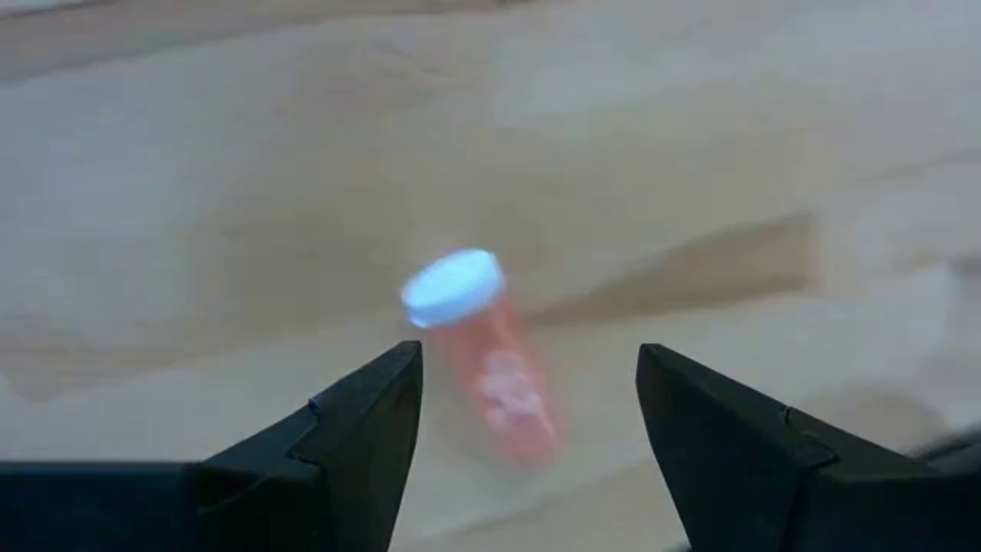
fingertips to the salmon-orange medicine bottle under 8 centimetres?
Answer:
Yes.
